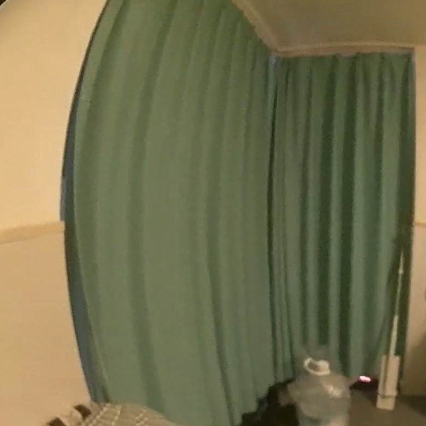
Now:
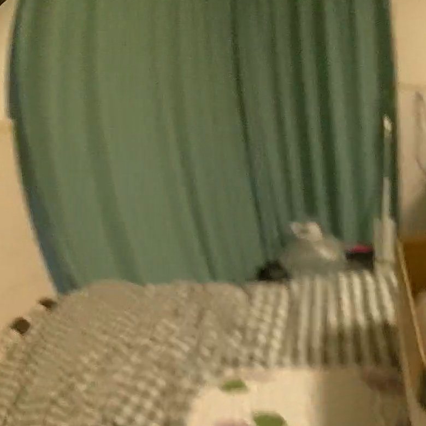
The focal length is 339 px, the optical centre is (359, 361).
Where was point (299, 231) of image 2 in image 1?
[310, 366]
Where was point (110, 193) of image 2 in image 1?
[144, 309]
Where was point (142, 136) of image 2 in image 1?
[178, 254]
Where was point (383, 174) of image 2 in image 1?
[393, 310]
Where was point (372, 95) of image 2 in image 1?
[390, 231]
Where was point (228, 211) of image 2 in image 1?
[247, 331]
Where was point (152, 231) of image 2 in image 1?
[177, 348]
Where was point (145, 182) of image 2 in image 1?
[175, 301]
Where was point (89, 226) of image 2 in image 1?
[122, 338]
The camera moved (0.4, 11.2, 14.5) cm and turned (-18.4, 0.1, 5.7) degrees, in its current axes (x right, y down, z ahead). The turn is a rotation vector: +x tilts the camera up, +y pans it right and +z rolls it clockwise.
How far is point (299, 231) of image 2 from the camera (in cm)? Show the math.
Same point in image 1: (310, 366)
Lens distortion: too large to triangulate
Depth by eye ≈ 143.5 cm
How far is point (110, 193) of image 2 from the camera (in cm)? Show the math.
Same point in image 1: (144, 309)
Lens distortion: too large to triangulate
Depth by eye ≈ 72.8 cm
